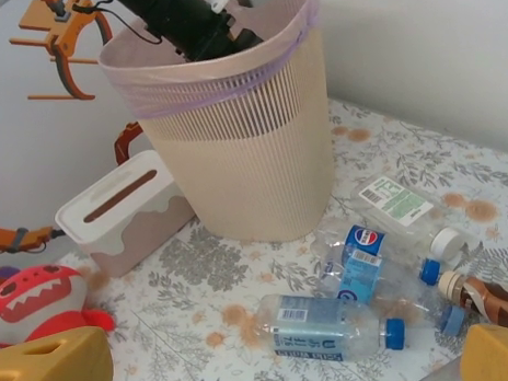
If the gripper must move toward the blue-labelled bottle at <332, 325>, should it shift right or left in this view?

right

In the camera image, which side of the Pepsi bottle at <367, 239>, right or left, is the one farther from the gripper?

right

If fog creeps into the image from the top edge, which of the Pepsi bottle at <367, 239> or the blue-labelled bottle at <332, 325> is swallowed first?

the Pepsi bottle

